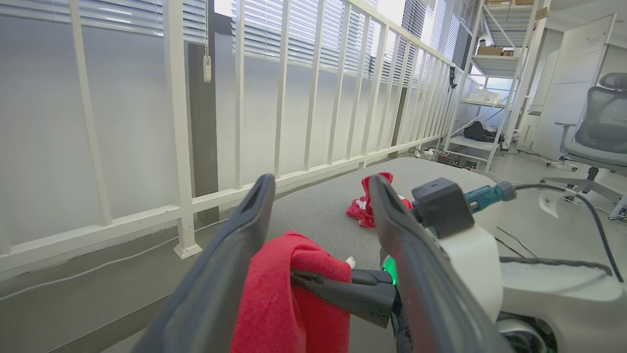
pixel x=422, y=24 distance from viewpoint (centimeters): 216
pixel x=70, y=282 camera depth (centimeters): 63
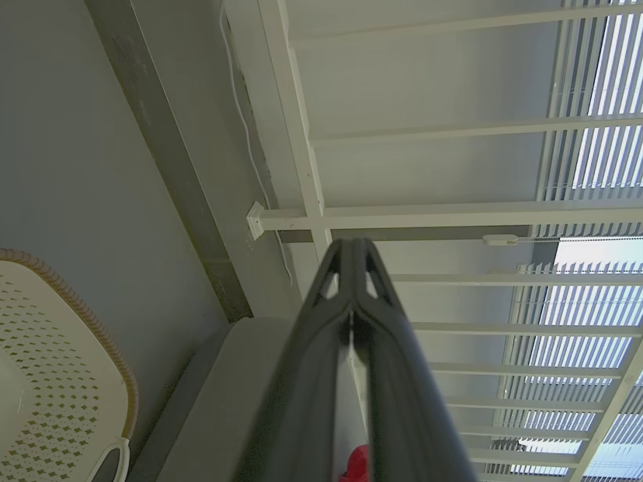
pixel x=241, y=109 distance from viewpoint (centimeters): 89
pixel x=625, y=109 camera depth (centimeters): 73
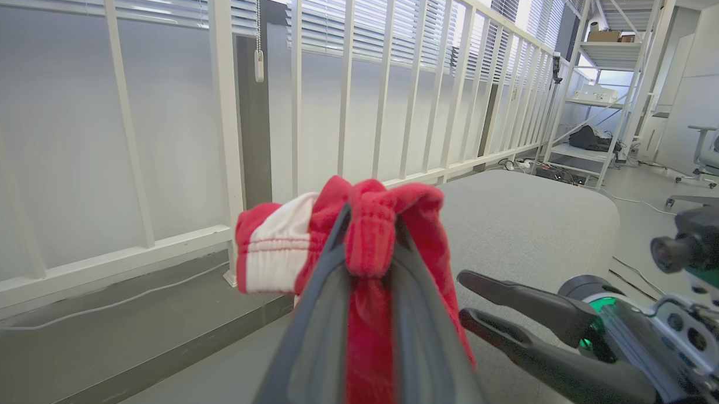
pixel x=101, y=298 distance from viewpoint (centimeters): 73
pixel x=214, y=322 camera depth (centimeters): 69
